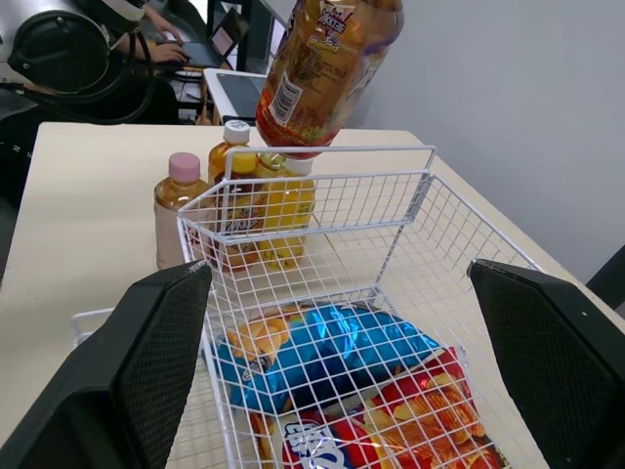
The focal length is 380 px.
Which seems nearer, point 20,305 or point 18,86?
point 18,86

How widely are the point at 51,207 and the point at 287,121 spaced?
398mm

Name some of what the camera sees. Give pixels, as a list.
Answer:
- laptop [239, 93]

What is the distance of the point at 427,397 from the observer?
1.049 feet

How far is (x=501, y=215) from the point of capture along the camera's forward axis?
74.7cm

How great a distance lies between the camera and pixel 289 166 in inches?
16.49

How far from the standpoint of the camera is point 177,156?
1.234ft

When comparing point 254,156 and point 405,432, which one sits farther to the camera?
point 254,156

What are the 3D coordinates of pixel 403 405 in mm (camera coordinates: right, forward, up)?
(76, 312, -137)

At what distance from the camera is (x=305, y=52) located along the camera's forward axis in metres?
0.25

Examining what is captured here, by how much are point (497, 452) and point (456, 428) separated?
3.2 cm

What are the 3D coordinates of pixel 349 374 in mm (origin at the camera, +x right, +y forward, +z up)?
(30, 307, -109)

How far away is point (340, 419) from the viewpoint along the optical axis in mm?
278

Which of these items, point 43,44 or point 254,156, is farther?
point 254,156

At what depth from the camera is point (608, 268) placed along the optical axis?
0.66m

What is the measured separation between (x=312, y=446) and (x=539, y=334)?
22.7cm

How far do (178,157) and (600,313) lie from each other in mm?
370

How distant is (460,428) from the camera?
0.30 metres
